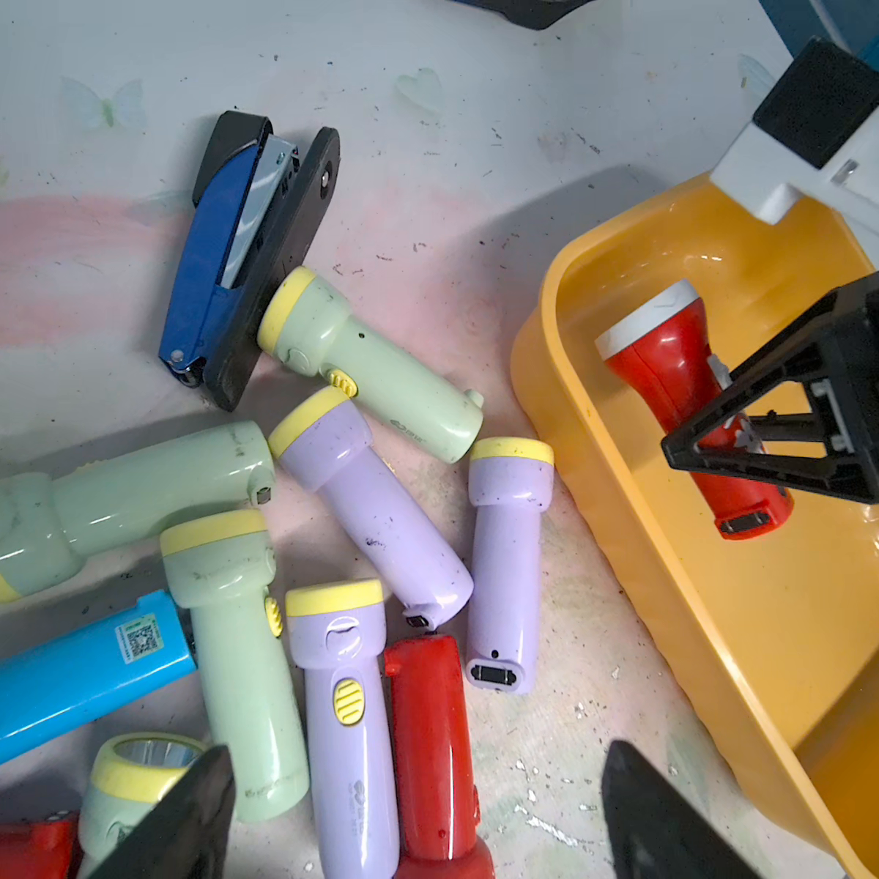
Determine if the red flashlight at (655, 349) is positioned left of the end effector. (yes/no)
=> No
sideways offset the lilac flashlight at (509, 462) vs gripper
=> Right 4.7 centimeters
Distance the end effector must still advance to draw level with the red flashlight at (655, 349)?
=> 16.6 centimeters
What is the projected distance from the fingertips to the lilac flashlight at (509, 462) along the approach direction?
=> 16.5 centimeters
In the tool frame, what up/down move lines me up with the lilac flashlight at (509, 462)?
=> Down 2.4 centimeters
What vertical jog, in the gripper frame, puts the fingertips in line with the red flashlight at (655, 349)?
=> Up 3.1 centimeters
